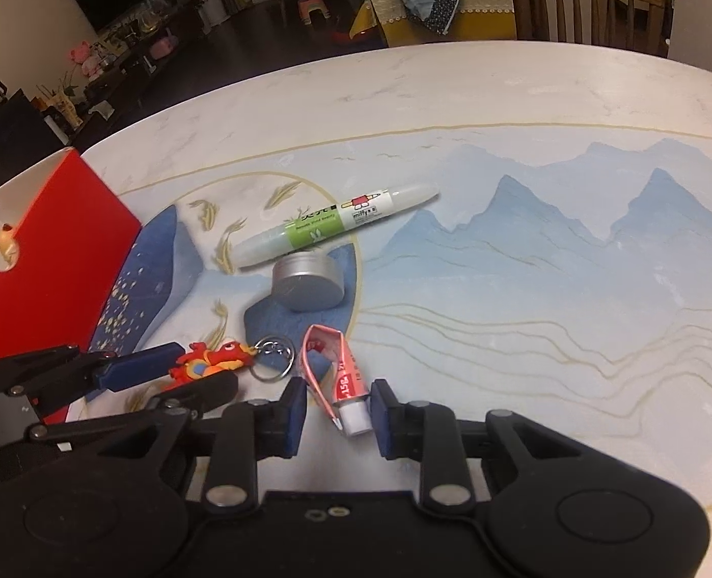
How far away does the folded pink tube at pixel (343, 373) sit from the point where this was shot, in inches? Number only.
5.9
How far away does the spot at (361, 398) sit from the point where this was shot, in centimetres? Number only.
14.2
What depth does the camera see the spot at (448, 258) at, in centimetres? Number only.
22.2
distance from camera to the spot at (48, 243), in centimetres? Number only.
22.0
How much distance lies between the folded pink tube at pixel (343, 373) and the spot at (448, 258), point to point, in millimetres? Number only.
108
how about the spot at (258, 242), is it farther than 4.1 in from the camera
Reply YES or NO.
YES
